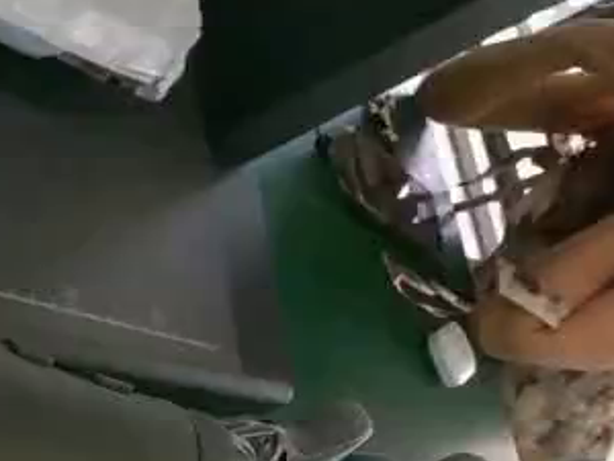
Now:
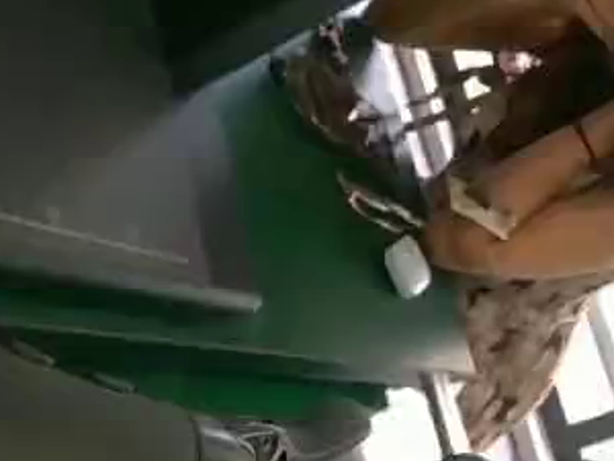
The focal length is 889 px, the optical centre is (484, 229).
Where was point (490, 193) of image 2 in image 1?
[540, 279]
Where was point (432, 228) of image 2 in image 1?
[480, 314]
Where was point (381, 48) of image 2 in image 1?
[433, 126]
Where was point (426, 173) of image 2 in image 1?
[475, 255]
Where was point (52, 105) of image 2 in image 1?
[84, 180]
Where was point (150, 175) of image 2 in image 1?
[184, 254]
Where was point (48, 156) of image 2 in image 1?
[75, 234]
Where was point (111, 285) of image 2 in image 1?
[133, 373]
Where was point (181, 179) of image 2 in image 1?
[216, 259]
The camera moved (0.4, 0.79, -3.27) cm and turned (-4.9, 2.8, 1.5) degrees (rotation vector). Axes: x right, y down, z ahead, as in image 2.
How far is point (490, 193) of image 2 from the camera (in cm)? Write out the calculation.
In image 1: (540, 279)
Lens distortion: small
Without the rotation = (540, 279) rotated by (4.9, -2.8, -1.5) degrees = (497, 202)
Parallax in y = 202 - 193 = 9 px, too small to triangulate
Estimated depth ~ 84.2 cm
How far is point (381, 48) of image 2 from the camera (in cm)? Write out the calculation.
In image 1: (433, 126)
Lens distortion: small
Without the rotation = (433, 126) rotated by (4.9, -2.8, -1.5) degrees = (384, 49)
Parallax in x = 384 - 381 = 3 px, too small to triangulate
Estimated depth ~ 99.8 cm
